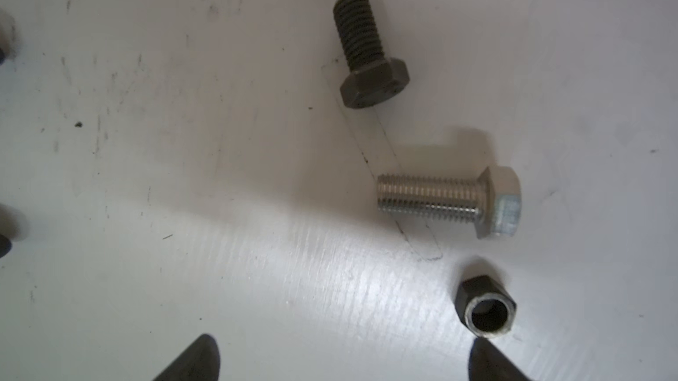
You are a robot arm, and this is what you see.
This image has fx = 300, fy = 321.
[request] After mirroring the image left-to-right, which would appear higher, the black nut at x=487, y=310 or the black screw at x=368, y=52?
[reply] the black screw
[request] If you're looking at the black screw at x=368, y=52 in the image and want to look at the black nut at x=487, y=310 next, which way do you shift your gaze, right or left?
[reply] right
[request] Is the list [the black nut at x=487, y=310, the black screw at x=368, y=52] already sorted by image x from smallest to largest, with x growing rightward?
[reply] no
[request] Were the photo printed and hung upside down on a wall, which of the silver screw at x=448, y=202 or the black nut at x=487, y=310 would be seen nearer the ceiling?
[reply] the black nut
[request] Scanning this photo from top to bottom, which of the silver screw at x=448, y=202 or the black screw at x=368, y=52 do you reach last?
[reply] the silver screw
